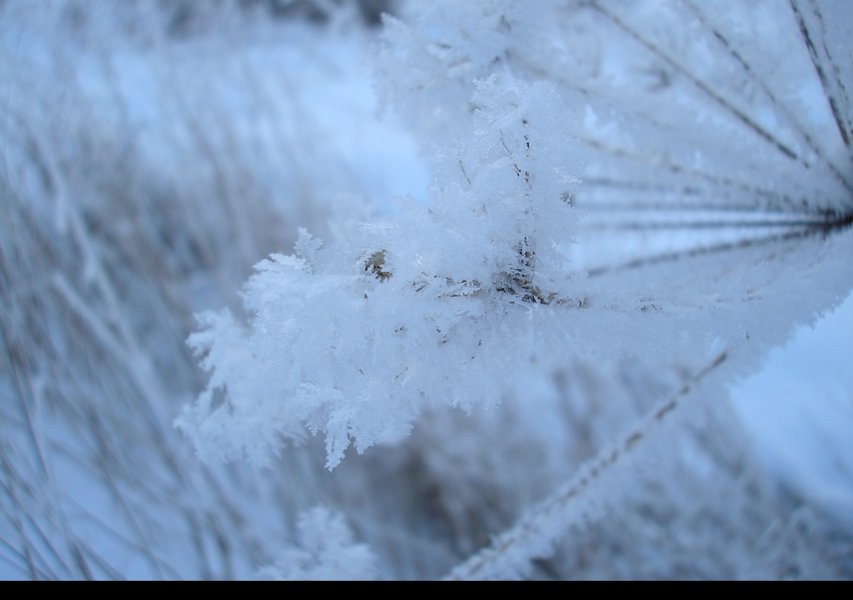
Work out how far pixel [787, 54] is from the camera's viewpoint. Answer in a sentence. The depth at pixel [787, 54] is 1.7 in.
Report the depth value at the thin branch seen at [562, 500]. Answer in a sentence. The thin branch seen at [562, 500] sits 1.7 in from the camera.
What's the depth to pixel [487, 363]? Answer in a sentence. From where the picture was taken, pixel [487, 363] is about 1.0 in away.
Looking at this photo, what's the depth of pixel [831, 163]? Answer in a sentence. From where the picture was taken, pixel [831, 163] is about 1.5 in away.
